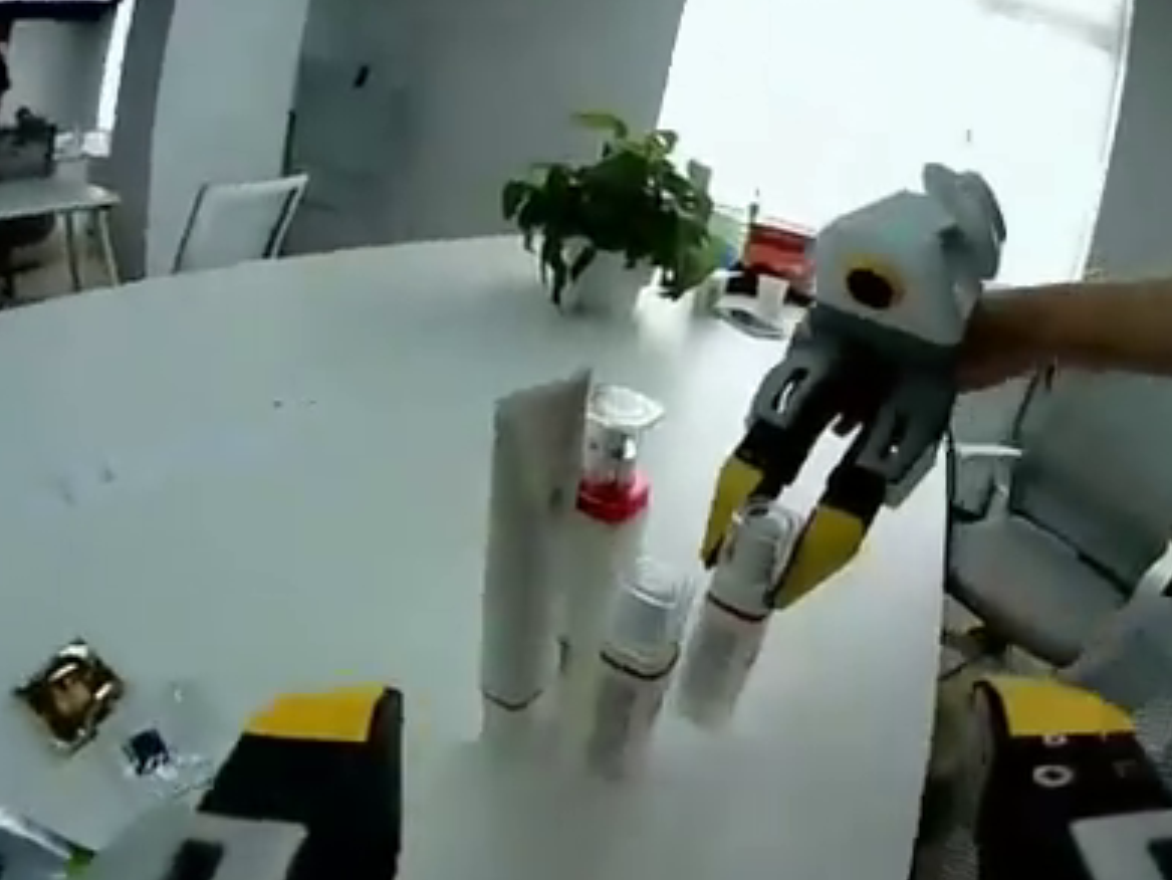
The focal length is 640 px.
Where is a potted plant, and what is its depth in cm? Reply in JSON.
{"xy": [616, 221], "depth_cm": 96.8}
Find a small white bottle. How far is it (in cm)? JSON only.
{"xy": [628, 676], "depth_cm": 24.2}
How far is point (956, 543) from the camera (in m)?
1.33
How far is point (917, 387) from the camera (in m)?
0.28
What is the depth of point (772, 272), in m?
1.64
